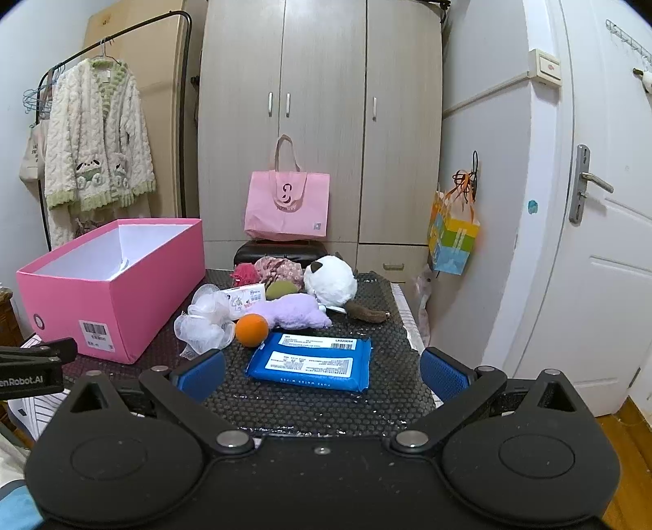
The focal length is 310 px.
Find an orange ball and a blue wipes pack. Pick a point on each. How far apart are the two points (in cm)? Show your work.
Orange ball: at (252, 330), depth ≈ 34.7 cm
Blue wipes pack: at (311, 362), depth ≈ 32.3 cm
Difference across the image ≈ 7.6 cm
Depth difference = 34.7 - 32.3 = 2.4 cm
Distance = √(difference across the image² + depth difference²) = √(7.6² + 2.4²) = 8.0 cm
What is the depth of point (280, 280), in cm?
46.6
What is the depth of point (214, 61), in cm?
97.0
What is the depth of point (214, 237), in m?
1.279
